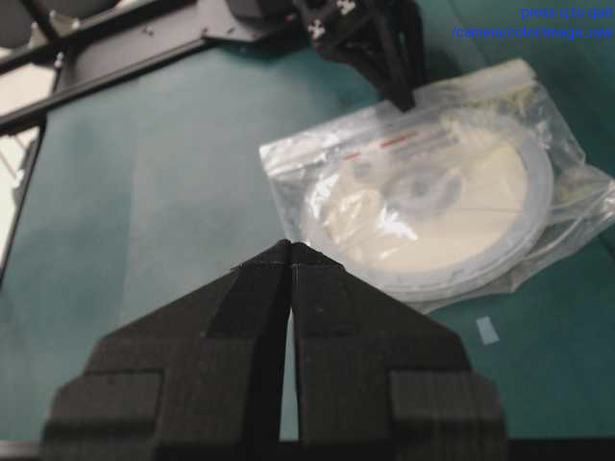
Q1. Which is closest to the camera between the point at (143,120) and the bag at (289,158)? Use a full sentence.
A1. Of the point at (143,120) and the bag at (289,158), the camera is closer to the bag at (289,158).

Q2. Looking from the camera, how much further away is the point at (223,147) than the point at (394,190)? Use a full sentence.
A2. Behind the point at (394,190), at a greater camera distance, sits the point at (223,147), by 11.4 centimetres.

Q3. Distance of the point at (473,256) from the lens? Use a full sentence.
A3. The range from the camera to the point at (473,256) is 39.8 centimetres.

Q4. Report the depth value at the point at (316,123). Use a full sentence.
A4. In this image, the depth of the point at (316,123) is roughly 55.6 centimetres.

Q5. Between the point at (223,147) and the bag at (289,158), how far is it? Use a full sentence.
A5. The real-world distance between the bag at (289,158) and the point at (223,147) is approximately 7.9 centimetres.

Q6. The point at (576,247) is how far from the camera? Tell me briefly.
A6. The depth at the point at (576,247) is 38.5 centimetres.

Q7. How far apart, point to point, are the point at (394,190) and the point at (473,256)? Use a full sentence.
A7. The distance from the point at (394,190) to the point at (473,256) is 9.1 centimetres.

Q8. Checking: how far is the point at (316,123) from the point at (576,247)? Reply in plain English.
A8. Straight-line distance, the point at (316,123) to the point at (576,247): 25.6 centimetres.

